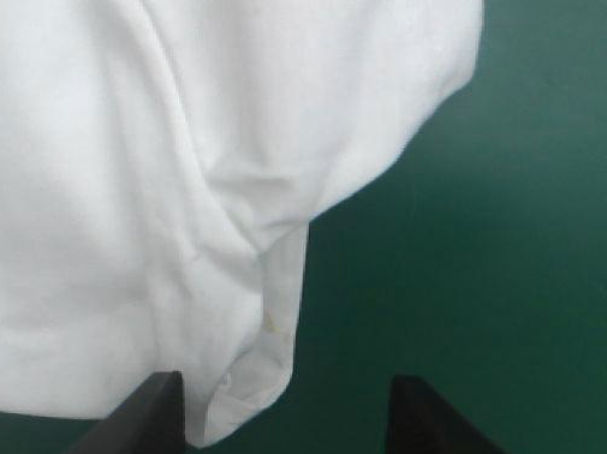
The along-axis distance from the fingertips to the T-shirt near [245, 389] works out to one inch.
